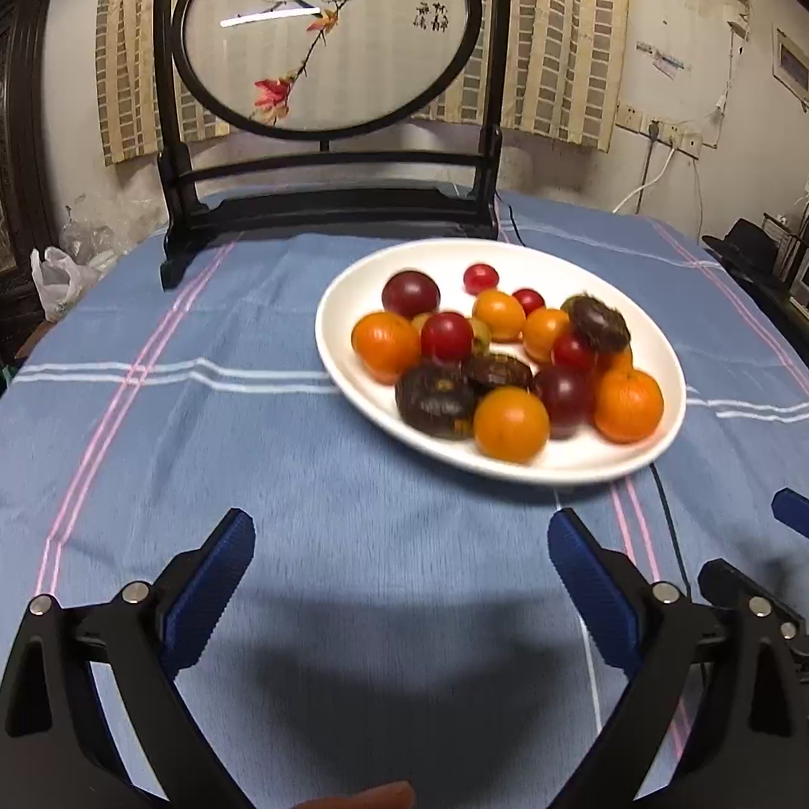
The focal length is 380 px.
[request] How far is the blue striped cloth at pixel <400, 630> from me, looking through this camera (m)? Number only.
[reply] 0.144
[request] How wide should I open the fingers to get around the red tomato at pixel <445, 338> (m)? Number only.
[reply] 0.030
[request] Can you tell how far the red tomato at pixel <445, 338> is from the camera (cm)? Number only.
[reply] 21.5
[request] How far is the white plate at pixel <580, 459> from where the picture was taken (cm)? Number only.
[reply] 19.6
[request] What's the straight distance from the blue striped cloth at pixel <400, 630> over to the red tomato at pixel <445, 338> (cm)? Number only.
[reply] 15.5
